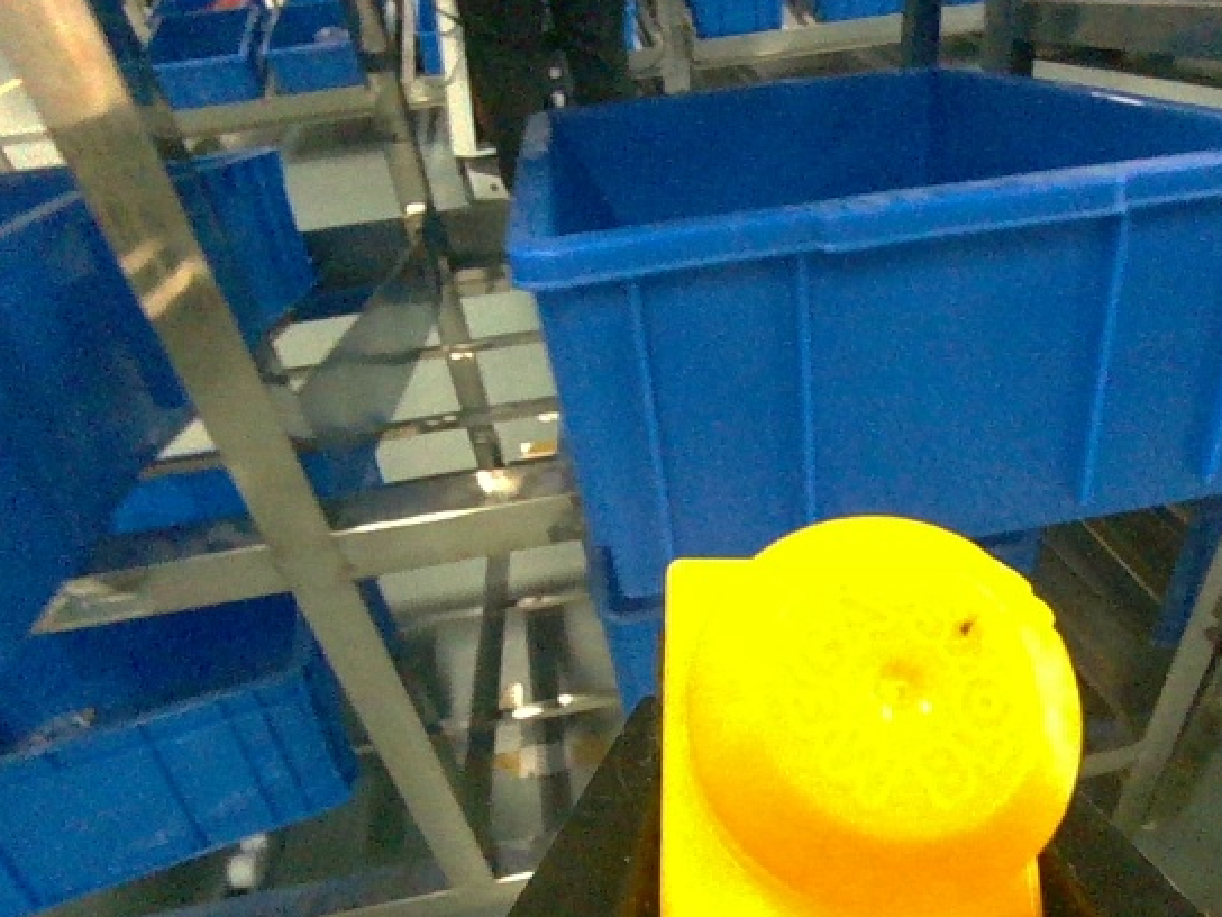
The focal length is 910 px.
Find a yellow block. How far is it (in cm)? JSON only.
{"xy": [868, 778], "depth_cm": 6.4}
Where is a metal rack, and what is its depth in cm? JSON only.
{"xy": [234, 443], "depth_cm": 48.3}
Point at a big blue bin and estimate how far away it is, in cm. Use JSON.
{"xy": [935, 309], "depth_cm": 36.9}
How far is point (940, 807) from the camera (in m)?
0.063
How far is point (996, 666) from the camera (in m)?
0.067
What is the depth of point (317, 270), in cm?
113.0
